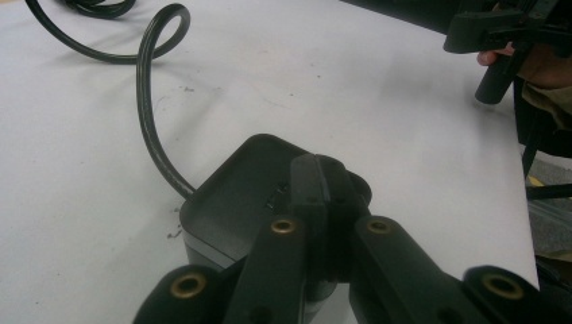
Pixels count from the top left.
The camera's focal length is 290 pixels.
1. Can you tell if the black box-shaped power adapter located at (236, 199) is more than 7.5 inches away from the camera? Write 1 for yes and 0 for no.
0
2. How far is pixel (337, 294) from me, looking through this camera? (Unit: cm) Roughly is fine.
14 centimetres.
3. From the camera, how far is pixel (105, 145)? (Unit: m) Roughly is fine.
0.19 metres.
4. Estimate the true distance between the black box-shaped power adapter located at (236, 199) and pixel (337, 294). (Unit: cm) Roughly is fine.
8 centimetres.
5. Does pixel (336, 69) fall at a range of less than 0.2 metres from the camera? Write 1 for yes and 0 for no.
0
